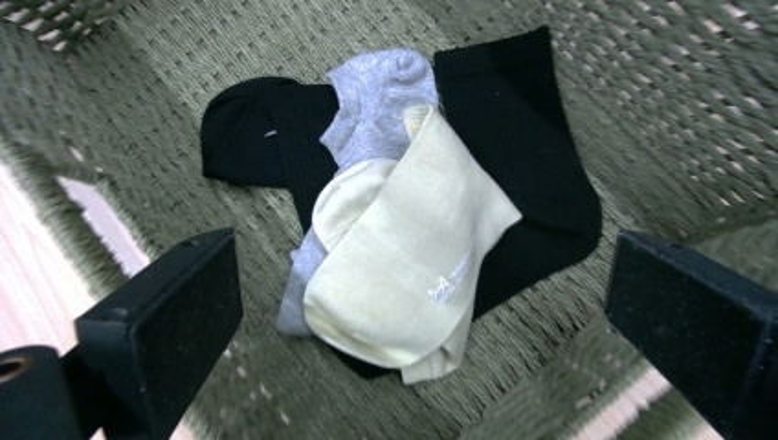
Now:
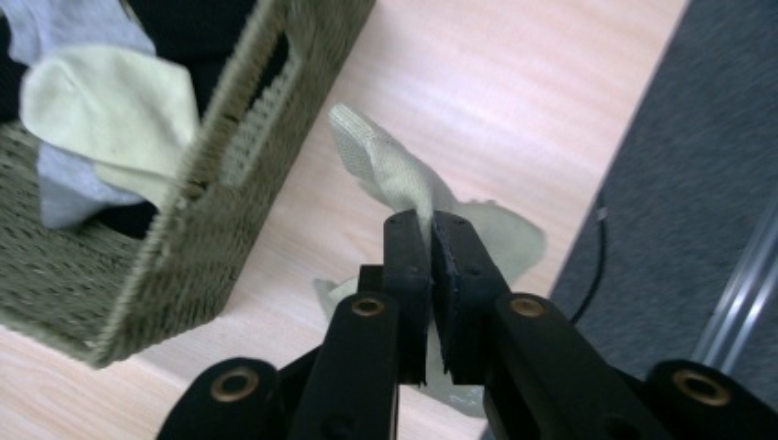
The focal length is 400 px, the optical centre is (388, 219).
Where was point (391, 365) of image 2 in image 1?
on the gripper
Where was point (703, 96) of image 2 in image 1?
out of view
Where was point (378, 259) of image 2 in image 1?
out of view
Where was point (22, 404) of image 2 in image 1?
out of view
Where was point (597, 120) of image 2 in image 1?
out of view
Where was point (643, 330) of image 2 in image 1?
out of view
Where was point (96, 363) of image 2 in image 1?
out of view
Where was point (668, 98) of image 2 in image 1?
out of view
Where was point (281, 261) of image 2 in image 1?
out of view
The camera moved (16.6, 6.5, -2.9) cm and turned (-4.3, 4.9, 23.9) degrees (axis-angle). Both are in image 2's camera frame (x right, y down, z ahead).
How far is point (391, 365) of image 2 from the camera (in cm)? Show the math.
In image 1: it moves with the camera, so can't triangulate
Depth by eye: about 6.0 cm
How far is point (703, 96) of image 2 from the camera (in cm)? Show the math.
In image 1: out of view, so can't triangulate
Depth by eye: about 94.5 cm
